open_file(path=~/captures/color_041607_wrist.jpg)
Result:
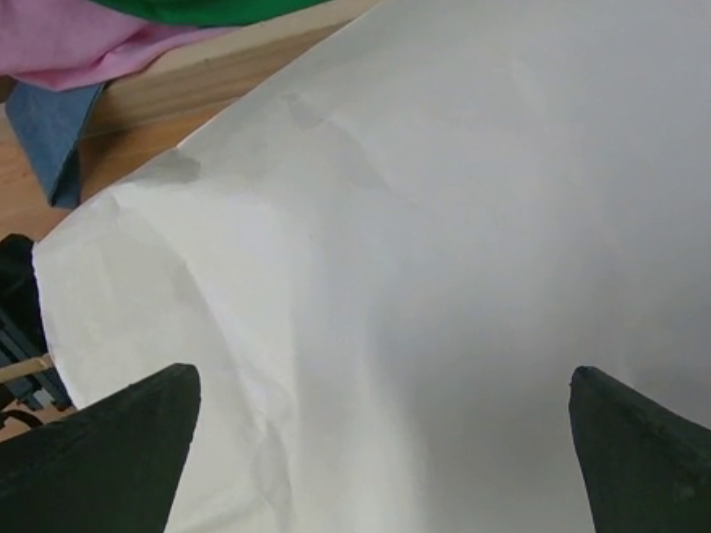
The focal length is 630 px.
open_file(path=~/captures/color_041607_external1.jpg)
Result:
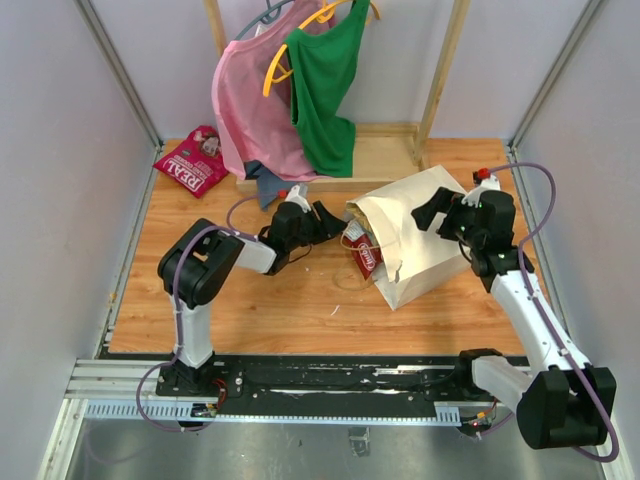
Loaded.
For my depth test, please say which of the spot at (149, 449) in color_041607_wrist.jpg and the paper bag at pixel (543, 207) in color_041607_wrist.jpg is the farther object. The paper bag at pixel (543, 207) in color_041607_wrist.jpg.
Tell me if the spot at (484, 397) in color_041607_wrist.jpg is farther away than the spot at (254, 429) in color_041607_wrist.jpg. No.
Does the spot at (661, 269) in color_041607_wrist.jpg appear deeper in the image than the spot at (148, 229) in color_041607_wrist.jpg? No.
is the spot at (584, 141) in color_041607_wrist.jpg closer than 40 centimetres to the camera Yes.
